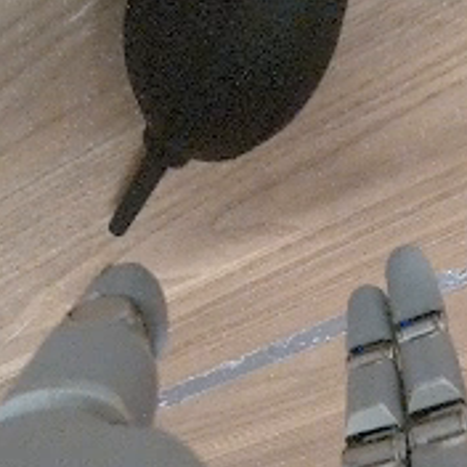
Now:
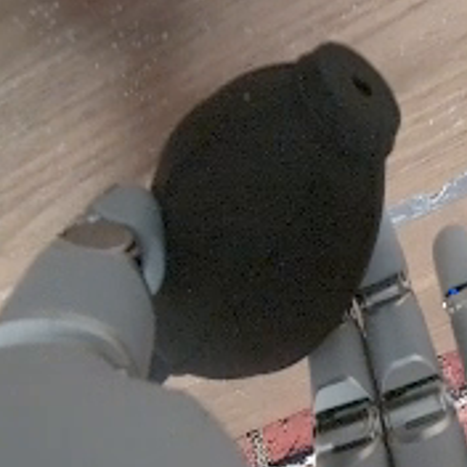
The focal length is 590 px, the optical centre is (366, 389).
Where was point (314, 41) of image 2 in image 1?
[346, 121]
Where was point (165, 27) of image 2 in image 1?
hidden
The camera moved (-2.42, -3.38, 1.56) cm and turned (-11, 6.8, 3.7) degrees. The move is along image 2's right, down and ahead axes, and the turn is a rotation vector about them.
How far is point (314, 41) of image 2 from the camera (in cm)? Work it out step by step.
In image 1: (346, 121)
Lens distortion: small, but non-square pixels can throw off triangulation
Estimated depth ≈ 18.8 cm
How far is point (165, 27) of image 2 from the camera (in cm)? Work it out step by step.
In image 1: hidden, so can't triangulate
Estimated depth ≈ 16.8 cm
